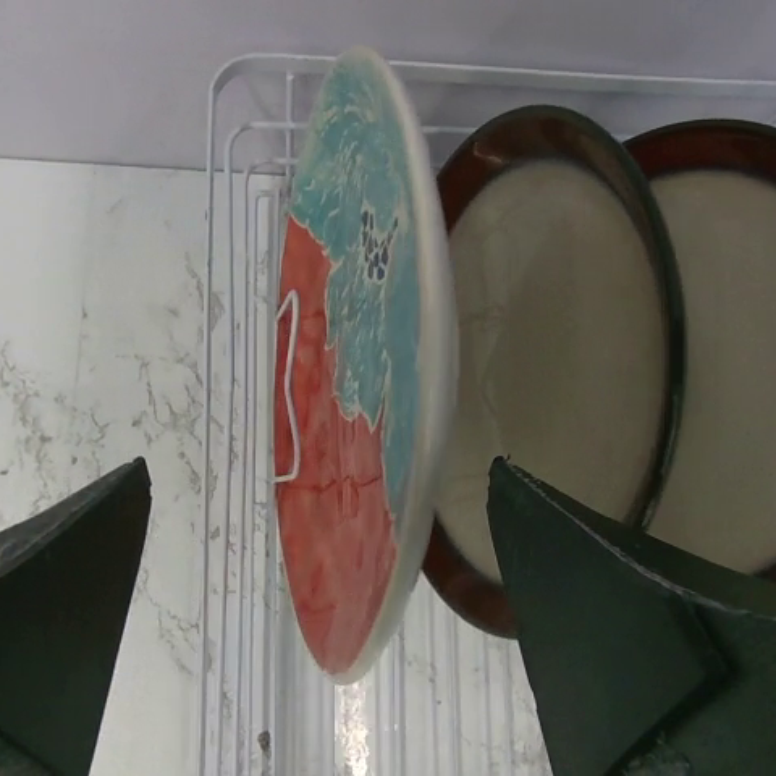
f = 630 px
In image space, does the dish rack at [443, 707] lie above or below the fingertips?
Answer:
Below
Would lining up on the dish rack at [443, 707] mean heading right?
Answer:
Yes
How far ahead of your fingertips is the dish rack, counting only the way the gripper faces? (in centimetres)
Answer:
0.9
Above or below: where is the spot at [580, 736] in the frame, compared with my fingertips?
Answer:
Below
